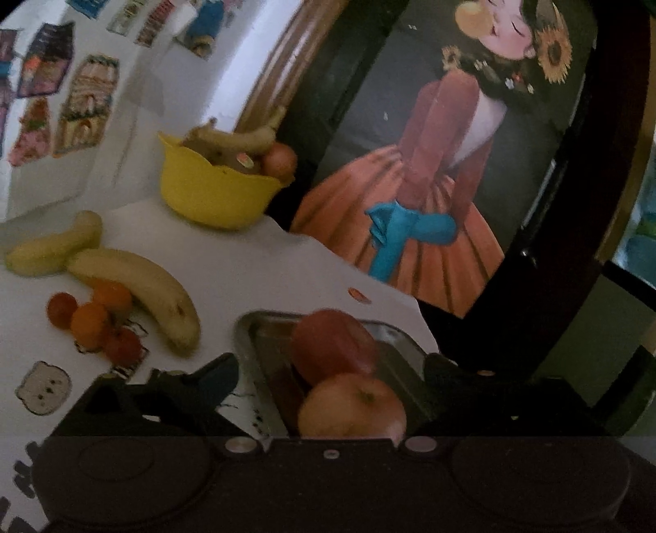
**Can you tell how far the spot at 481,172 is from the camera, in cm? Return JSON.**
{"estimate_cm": 73.4}

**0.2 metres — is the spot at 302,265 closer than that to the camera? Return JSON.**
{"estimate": false}

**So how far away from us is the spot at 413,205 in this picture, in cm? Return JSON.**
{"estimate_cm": 77.5}

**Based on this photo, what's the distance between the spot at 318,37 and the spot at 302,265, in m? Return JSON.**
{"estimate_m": 0.424}

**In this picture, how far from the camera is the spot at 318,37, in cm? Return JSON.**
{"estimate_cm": 42.6}

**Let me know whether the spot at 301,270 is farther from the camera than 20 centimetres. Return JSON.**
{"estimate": true}

